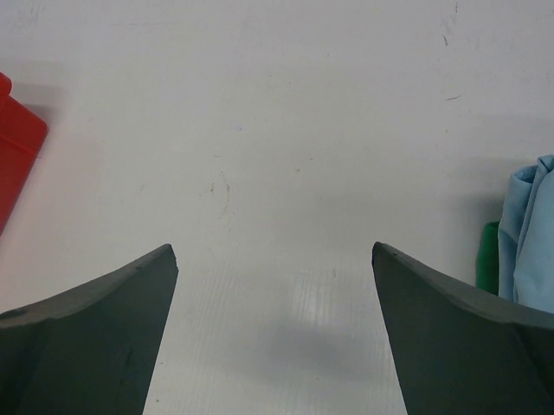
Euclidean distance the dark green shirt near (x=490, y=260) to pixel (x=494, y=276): 0.013 m
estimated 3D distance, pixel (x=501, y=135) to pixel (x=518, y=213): 0.121 m
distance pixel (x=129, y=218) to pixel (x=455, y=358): 0.324 m
